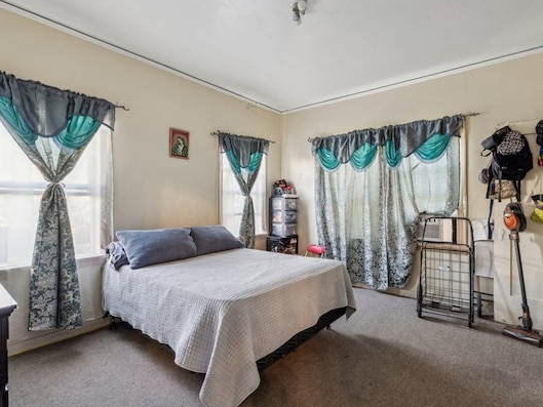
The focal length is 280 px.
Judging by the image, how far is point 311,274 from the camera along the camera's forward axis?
2.33 metres

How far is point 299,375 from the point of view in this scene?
2.04 metres

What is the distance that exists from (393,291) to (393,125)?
228 cm

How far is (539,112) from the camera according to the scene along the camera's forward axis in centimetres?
277

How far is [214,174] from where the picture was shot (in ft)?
13.1

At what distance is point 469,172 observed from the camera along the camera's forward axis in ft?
10.5

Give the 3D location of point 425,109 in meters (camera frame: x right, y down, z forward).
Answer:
(2.02, -1.23, 3.54)

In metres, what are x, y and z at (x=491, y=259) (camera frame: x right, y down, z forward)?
(2.45, 0.63, 2.97)

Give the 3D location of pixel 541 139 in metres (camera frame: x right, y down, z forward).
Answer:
(2.64, -0.62, 2.58)

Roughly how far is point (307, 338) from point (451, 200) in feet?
7.97

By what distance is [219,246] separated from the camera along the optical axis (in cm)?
335

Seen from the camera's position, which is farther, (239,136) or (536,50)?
(239,136)

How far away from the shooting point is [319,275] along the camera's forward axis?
7.75ft

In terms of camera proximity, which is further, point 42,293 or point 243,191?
point 243,191

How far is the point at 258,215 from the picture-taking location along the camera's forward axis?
15.3 feet

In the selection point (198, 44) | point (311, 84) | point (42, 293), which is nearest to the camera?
point (42, 293)

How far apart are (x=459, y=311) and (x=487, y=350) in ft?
2.68

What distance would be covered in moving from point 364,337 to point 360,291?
1.36 meters

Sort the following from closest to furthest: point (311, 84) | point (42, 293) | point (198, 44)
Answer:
point (42, 293) < point (198, 44) < point (311, 84)

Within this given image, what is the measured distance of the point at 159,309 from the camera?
211 centimetres

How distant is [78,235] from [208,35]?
2.33 m

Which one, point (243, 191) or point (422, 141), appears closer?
point (422, 141)

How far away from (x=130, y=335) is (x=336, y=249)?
283cm
